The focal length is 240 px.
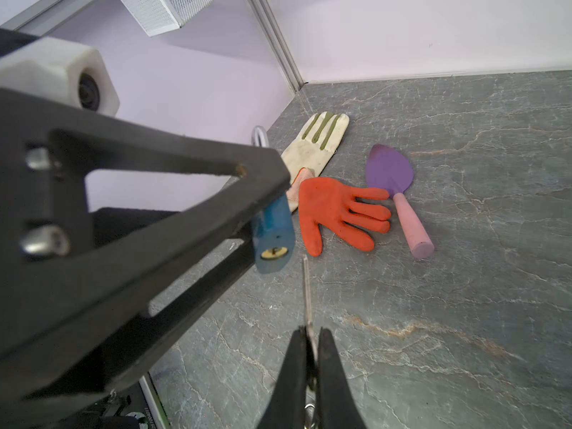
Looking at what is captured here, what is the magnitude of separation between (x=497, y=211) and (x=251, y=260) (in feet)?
1.076

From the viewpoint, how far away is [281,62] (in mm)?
705

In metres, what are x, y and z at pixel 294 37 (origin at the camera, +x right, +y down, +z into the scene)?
(0.026, -0.453, 0.640)

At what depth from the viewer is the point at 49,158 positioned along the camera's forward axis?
0.207ft

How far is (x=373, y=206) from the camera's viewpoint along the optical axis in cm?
34.7

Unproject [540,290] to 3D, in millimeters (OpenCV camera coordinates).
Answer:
(257, 72, 219)

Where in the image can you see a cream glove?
[315, 148]

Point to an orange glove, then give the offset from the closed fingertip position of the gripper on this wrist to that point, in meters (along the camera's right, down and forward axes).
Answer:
[333, 212], offset (0.069, -0.052, 0.280)

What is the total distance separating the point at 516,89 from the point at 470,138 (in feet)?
0.370

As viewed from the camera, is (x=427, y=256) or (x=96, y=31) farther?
(x=96, y=31)

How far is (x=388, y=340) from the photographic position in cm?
26.9

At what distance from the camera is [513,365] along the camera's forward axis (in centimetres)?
20.5

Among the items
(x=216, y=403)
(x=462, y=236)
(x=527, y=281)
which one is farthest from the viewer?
(x=216, y=403)

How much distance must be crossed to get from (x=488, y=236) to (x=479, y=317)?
0.093m

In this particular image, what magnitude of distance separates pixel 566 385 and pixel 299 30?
2.487 ft

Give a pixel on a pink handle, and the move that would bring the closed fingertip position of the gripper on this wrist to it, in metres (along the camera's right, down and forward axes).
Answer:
(412, 223), offset (0.152, -0.037, 0.195)

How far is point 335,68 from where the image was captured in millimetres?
629

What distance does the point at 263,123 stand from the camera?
2.342 feet

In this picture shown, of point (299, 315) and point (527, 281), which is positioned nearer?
point (527, 281)

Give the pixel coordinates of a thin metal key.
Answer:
(306,293)

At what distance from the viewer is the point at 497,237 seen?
260 millimetres
